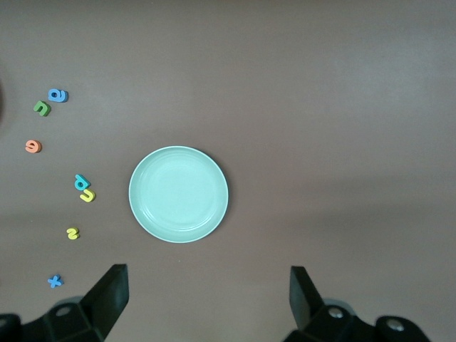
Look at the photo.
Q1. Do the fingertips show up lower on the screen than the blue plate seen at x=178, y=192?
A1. Yes.

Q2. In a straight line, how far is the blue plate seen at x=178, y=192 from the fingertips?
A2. I estimate 416 mm.

